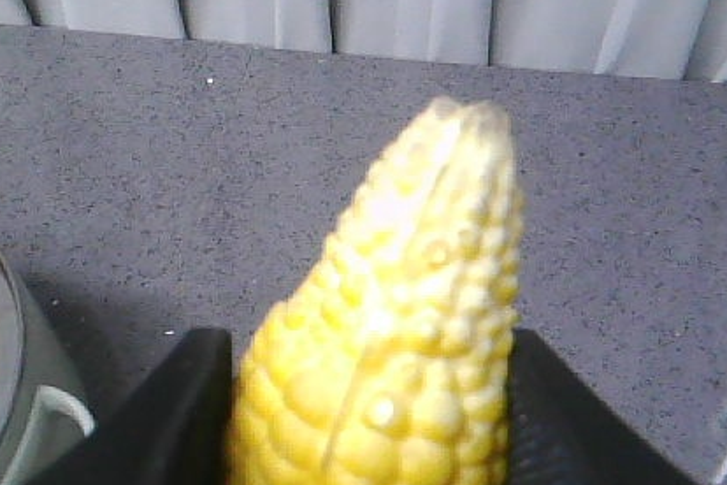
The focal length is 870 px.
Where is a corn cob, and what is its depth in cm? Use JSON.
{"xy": [367, 440], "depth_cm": 9.6}
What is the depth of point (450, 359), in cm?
10.1
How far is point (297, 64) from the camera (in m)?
0.712
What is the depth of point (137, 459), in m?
0.082
